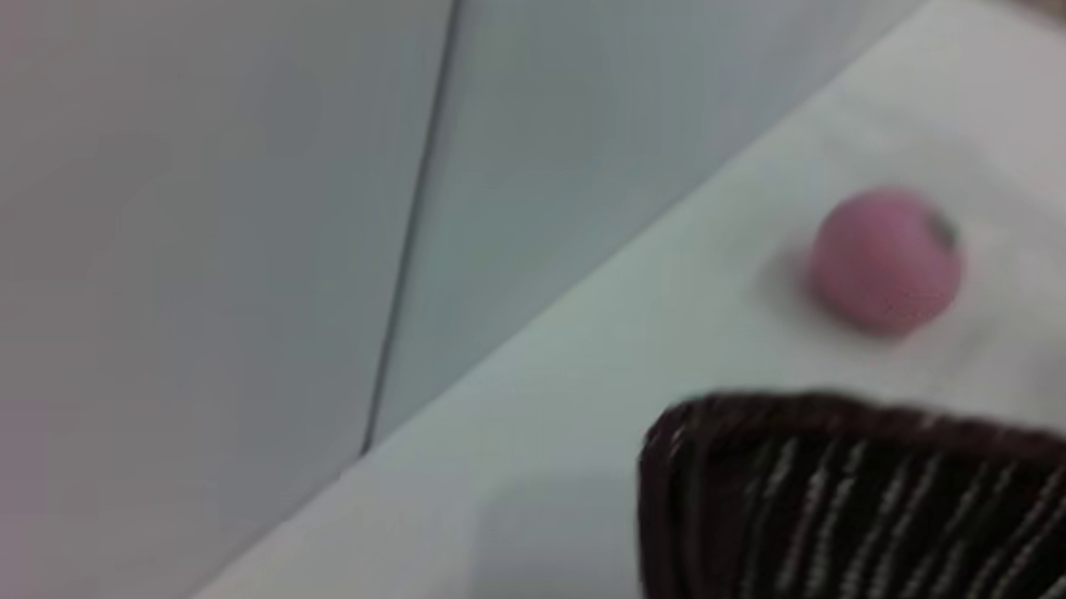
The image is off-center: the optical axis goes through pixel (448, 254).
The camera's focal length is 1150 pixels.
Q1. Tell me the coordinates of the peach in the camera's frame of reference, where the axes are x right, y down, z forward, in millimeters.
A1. (184, 2, 487)

